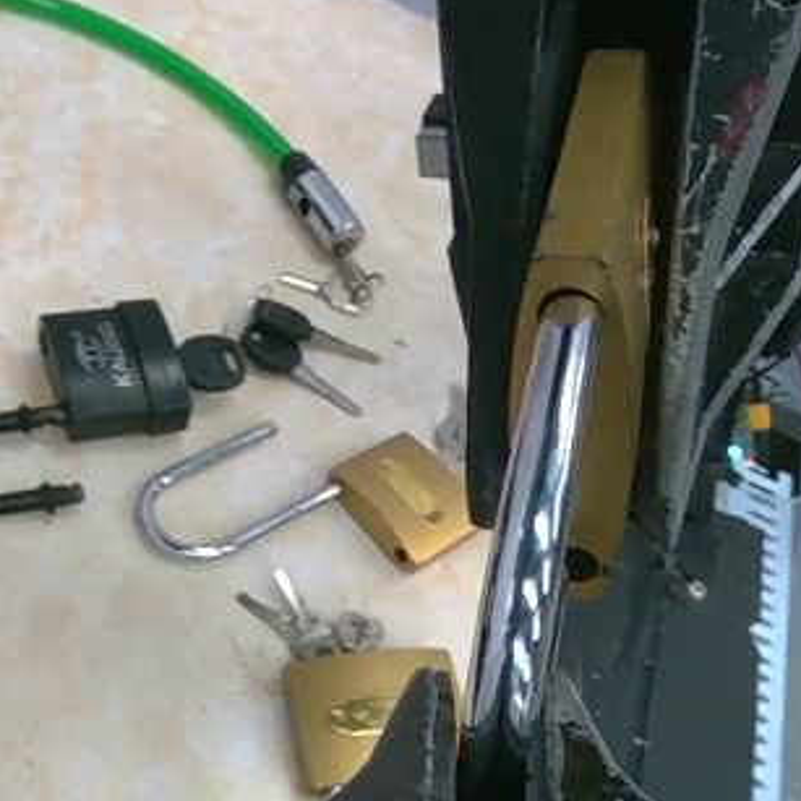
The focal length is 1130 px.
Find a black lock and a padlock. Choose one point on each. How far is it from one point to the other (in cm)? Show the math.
Black lock: at (105, 345), depth ≈ 44.7 cm
Padlock: at (397, 486), depth ≈ 48.1 cm
Difference in the image plane ≈ 12.5 cm
Depth difference = 48.1 − 44.7 = 3.4 cm
Total distance = √(difference in the image plane² + depth difference²) = √(12.5² + 3.4²) = 13.0 cm
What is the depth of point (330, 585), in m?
0.461
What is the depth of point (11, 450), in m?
0.435
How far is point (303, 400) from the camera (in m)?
0.506
